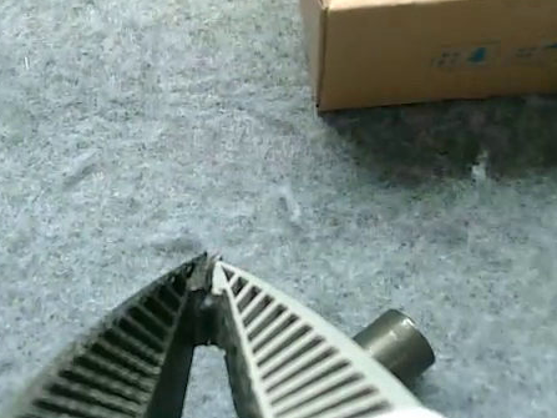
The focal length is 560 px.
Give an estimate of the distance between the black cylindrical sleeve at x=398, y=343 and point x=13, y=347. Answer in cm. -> around 11.2 centimetres
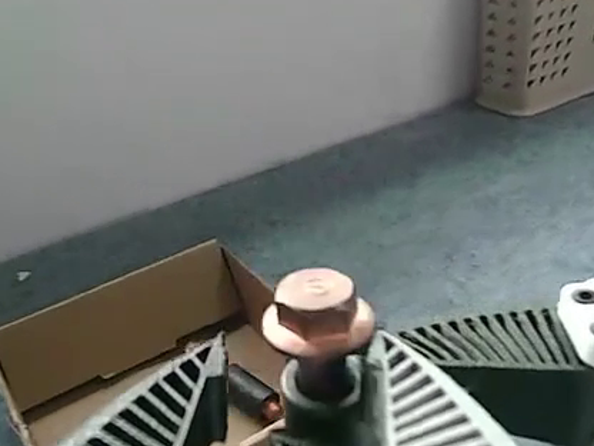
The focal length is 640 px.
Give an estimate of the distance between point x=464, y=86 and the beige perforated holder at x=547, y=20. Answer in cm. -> around 10.4 centimetres
